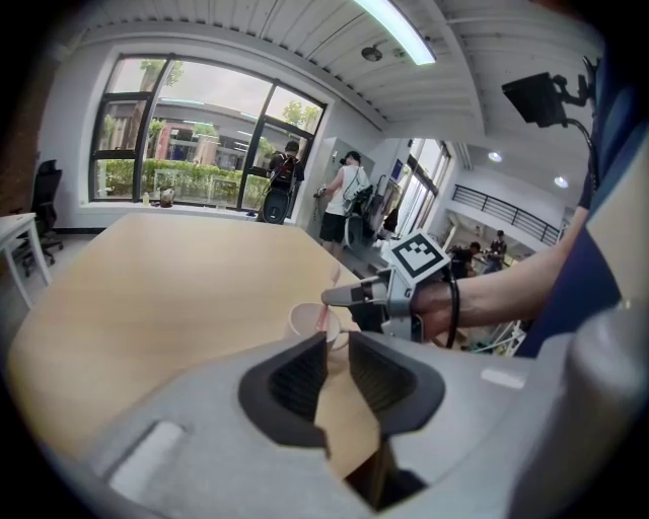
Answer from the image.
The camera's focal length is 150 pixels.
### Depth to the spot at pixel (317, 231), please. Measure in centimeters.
~233 centimeters

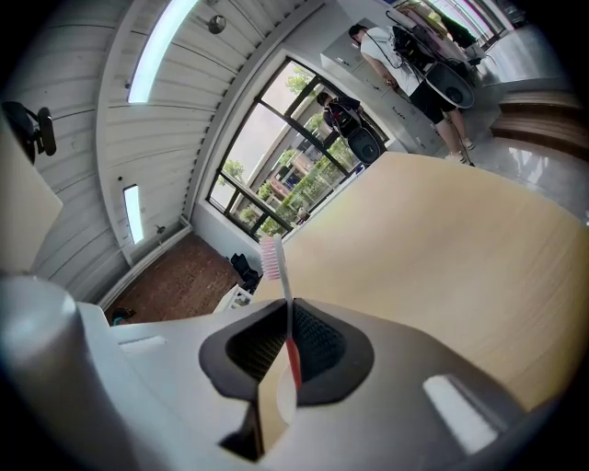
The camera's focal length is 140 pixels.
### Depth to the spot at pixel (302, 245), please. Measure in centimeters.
~65 centimeters

